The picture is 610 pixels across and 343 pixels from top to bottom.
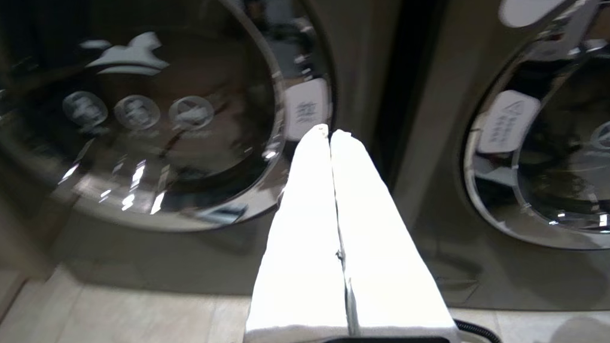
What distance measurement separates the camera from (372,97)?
52.0 centimetres

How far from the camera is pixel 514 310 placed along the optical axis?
3.033 ft

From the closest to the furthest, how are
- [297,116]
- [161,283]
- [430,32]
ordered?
[430,32], [297,116], [161,283]

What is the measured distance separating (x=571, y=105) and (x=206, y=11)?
1.549ft

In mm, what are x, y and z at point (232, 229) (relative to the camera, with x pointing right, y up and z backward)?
(-133, -105, -716)

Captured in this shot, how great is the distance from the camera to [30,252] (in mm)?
856

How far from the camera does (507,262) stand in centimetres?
77.1

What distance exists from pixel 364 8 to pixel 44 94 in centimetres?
43.6

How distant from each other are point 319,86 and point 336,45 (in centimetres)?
6.1

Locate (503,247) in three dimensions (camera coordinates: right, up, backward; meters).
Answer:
(0.365, -0.139, -0.734)

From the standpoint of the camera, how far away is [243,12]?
0.437m

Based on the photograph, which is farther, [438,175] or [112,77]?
[438,175]

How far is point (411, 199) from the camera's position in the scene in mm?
671

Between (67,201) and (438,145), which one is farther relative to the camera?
(67,201)

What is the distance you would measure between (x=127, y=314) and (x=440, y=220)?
72.1cm

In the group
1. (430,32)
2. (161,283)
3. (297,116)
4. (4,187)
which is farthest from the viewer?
(161,283)

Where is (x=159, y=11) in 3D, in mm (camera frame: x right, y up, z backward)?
(-166, 184, -441)

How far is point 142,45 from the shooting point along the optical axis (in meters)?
0.472

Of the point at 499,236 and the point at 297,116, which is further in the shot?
the point at 499,236

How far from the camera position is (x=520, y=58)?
0.459 m

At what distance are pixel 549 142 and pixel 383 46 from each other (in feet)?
0.940

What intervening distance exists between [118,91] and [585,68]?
585 millimetres

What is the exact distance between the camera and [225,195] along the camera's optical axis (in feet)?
2.119
